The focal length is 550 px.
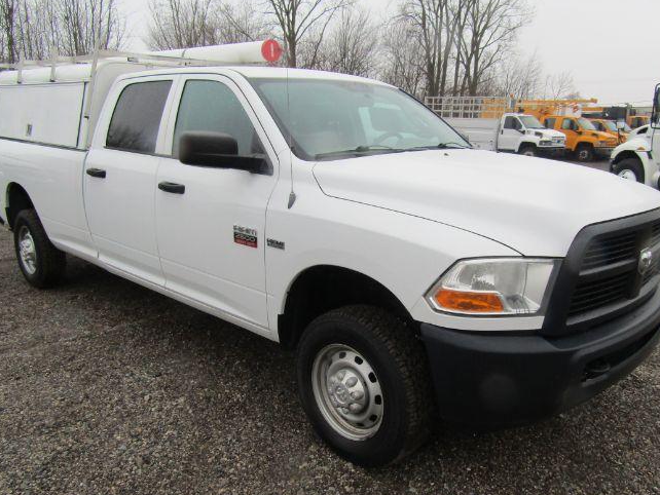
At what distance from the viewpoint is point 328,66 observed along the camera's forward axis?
1245 inches

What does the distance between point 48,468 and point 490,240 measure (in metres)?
2.32

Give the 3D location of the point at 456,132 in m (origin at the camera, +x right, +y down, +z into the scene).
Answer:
(0.92, -0.82, 3.97)

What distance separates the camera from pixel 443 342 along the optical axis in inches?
83.0

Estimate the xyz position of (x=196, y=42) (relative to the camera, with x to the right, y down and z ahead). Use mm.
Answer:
(-5026, -7766, 21538)

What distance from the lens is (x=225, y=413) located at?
315 cm

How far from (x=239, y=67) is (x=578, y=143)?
23.1m

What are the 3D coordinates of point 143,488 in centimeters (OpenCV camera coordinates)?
(-85, 110, 252)

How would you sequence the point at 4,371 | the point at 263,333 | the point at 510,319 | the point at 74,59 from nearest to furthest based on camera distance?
the point at 510,319
the point at 263,333
the point at 4,371
the point at 74,59

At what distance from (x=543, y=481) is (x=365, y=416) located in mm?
902

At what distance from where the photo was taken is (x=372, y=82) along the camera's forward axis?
3.92 m

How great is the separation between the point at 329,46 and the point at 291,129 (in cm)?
3057

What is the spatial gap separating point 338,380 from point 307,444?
0.48 metres

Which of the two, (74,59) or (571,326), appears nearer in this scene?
(571,326)

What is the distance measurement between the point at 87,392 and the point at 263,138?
1893mm

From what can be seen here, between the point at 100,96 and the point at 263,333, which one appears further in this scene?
the point at 100,96

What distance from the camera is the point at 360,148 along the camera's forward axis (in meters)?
3.04

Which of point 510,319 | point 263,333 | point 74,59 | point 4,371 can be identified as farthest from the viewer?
point 74,59

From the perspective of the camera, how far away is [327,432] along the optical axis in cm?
272

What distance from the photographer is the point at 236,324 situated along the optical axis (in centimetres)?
324

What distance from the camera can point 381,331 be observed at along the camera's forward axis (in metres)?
2.36

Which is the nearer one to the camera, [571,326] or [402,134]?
[571,326]

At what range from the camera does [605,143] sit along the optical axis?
23.0m
